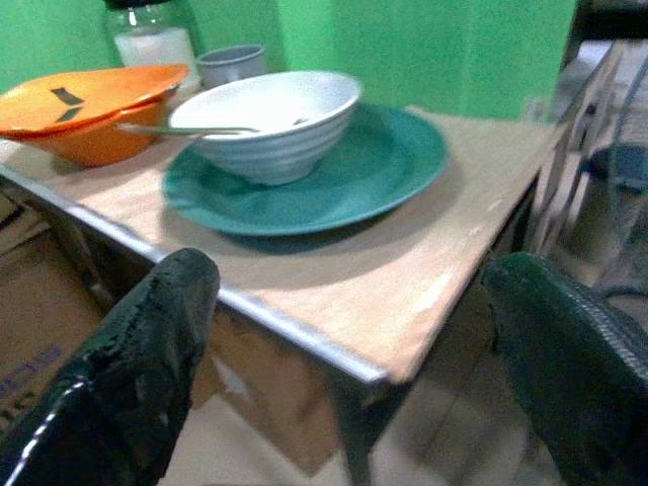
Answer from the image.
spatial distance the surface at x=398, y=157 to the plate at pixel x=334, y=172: 5.4 cm.
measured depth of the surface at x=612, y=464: 6.1 cm.
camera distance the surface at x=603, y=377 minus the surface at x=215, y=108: -31.4 cm.
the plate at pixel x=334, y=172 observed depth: 34.7 cm.
